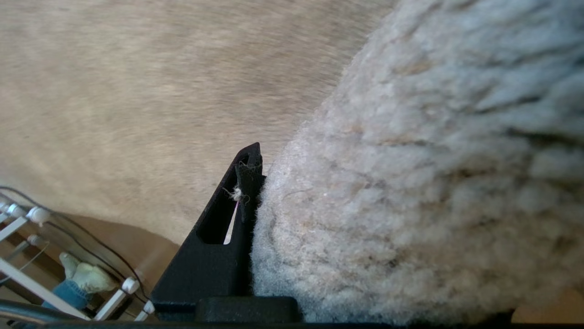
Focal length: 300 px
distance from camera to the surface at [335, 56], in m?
approx. 0.160 meters
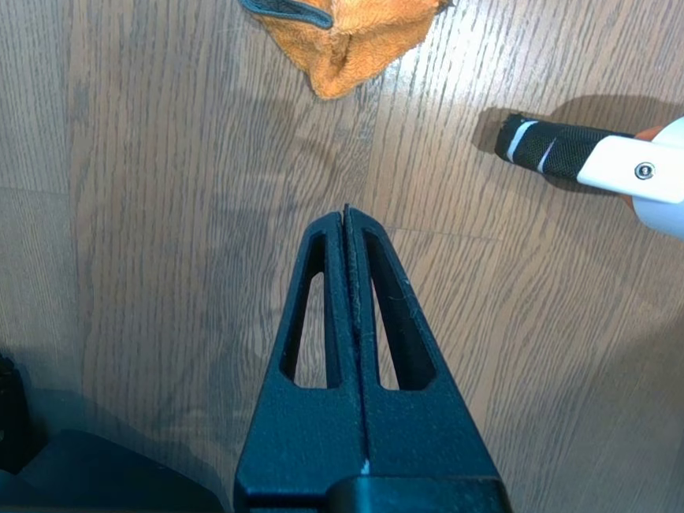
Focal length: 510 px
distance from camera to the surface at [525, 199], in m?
approx. 0.444 meters
